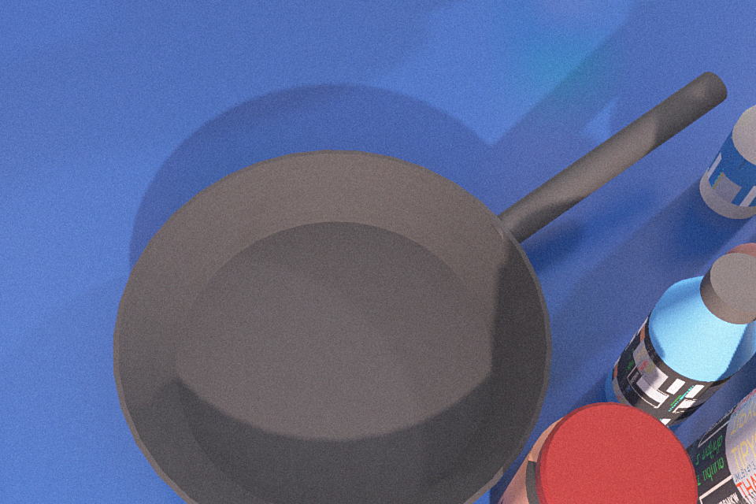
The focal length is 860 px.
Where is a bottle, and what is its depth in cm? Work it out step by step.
Pixel: (690, 342)
Edges: (656, 304), (729, 377)
Size in the image = √((729 − 656)² + (377 − 304)²) = 103 px
True size ≈ 4.9 cm
Distance = focal length × true size ÷ size in the image = 860 × 4.9 ÷ 103 = 40.9 cm
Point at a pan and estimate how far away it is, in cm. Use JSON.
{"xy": [350, 326], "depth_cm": 51.6}
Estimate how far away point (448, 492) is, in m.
0.446
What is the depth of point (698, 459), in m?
0.425
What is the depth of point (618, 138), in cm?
52.2
